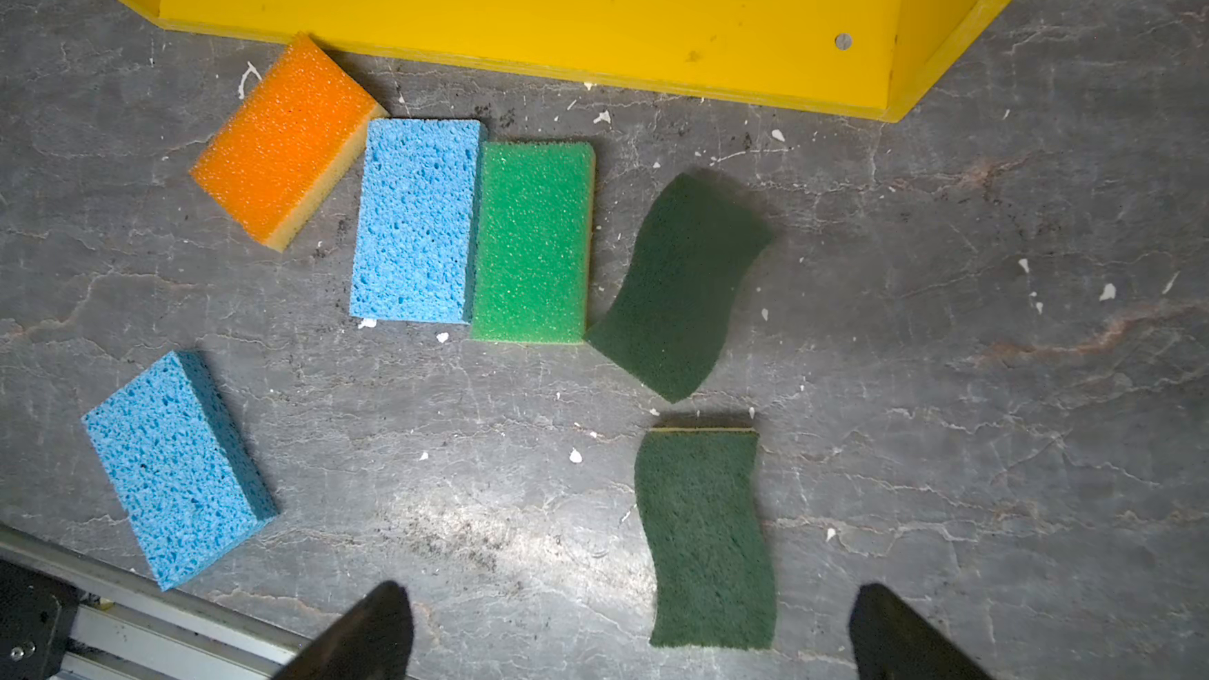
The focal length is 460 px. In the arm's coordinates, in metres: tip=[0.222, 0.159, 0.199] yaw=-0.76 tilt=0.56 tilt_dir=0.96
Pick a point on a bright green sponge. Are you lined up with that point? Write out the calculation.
Bright green sponge: at (535, 178)
Going straight down, the gripper lands at: (657, 461)
Gap right in the picture ≈ -0.072 m
Gap up in the picture ≈ 0.157 m
Picture right, in the arm's axes = (cos(yaw), sin(yaw)) = (cos(-0.76), sin(-0.76)) = (0.725, -0.689)
Picture up, in the arm's axes = (-sin(yaw), cos(yaw)) = (0.689, 0.725)
Move = gap right · picture right + gap up · picture up = -0.072 · (0.725, -0.689) + 0.157 · (0.689, 0.725) = (0.056, 0.163) m
New position = tip + move = (0.222, 0.159) + (0.056, 0.163) = (0.278, 0.322) m
Distance to move = √(0.056² + 0.163²) = 0.172 m
Lined up (within 0.02 m)? 0.172 ≥ 0.02, so no
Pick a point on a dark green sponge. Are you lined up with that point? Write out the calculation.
Dark green sponge: at (692, 465)
Going straight down, the gripper lands at: (657, 461)
Gap right in the picture ≈ 0.020 m
Gap up in the picture ≈ -0.002 m
Picture right, in the arm's axes = (cos(yaw), sin(yaw)) = (cos(-0.76), sin(-0.76)) = (0.725, -0.689)
Picture up, in the arm's axes = (-sin(yaw), cos(yaw)) = (0.689, 0.725)
Move = gap right · picture right + gap up · picture up = 0.020 · (0.725, -0.689) + (-0.002) · (0.689, 0.725) = (0.013, -0.015) m
New position = tip + move = (0.222, 0.159) + (0.013, -0.015) = (0.235, 0.144) m
Distance to move = √(0.013² + (-0.015)²) = 0.01985 m
Lined up (within 0.02 m)? 0.01985 < 0.02, so yes
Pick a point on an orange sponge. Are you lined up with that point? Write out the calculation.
Orange sponge: at (287, 146)
Going straight down, the gripper lands at: (657, 461)
Gap right in the picture ≈ -0.235 m
Gap up in the picture ≈ 0.184 m
Picture right, in the arm's axes = (cos(yaw), sin(yaw)) = (cos(-0.76), sin(-0.76)) = (0.725, -0.689)
Picture up, in the arm's axes = (-sin(yaw), cos(yaw)) = (0.689, 0.725)
Move = gap right · picture right + gap up · picture up = -0.235 · (0.725, -0.689) + 0.184 · (0.689, 0.725) = (-0.044, 0.295) m
New position = tip + move = (0.222, 0.159) + (-0.044, 0.295) = (0.178, 0.454) m
Distance to move = √((-0.044)² + 0.295²) = 0.298 m
Lined up (within 0.02 m)? 0.298 ≥ 0.02, so no
